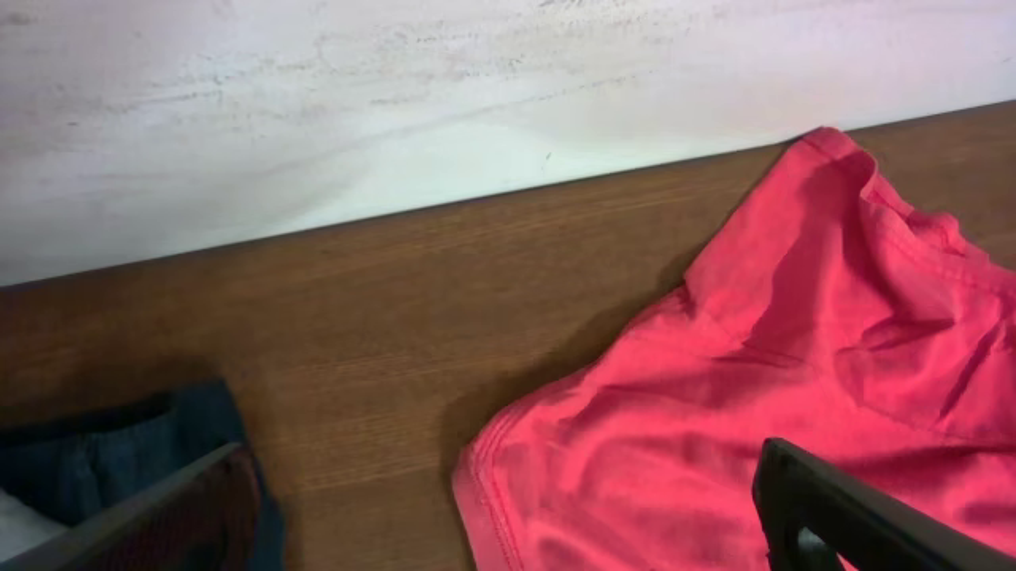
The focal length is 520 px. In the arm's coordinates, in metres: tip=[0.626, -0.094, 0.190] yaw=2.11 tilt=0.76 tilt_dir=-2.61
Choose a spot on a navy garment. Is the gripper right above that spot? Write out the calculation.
Navy garment: at (83, 460)
Spot straight below the gripper: (504, 454)
Gap right in the picture: about -0.184 m
Gap up in the picture: about -0.004 m
Picture right, in the arm's axes = (cos(yaw), sin(yaw)) = (cos(2.11), sin(2.11)) = (-0.513, 0.858)
Picture up, in the arm's axes = (-sin(yaw), cos(yaw)) = (-0.858, -0.513)
Move = gap right * picture right + gap up * picture up = -0.184 * (-0.513, 0.858) + (-0.004) * (-0.858, -0.513) = (0.098, -0.156) m
New position = tip + move = (0.626, -0.094) + (0.098, -0.156) = (0.724, -0.250) m
Length of the move = sqrt(0.098^2 + (-0.156)^2) = 0.184 m
Lined up (within 0.02 m)? 0.184 >= 0.02, so no
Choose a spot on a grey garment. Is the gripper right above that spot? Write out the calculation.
Grey garment: at (29, 530)
Spot straight below the gripper: (504, 454)
Gap right in the picture: about -0.192 m
Gap up in the picture: about -0.031 m
Picture right, in the arm's axes = (cos(yaw), sin(yaw)) = (cos(2.11), sin(2.11)) = (-0.513, 0.858)
Picture up, in the arm's axes = (-sin(yaw), cos(yaw)) = (-0.858, -0.513)
Move = gap right * picture right + gap up * picture up = -0.192 * (-0.513, 0.858) + (-0.031) * (-0.858, -0.513) = (0.125, -0.149) m
New position = tip + move = (0.626, -0.094) + (0.125, -0.149) = (0.751, -0.243) m
Length of the move = sqrt(0.125^2 + (-0.149)^2) = 0.194 m
Lined up (within 0.02 m)? 0.194 >= 0.02, so no
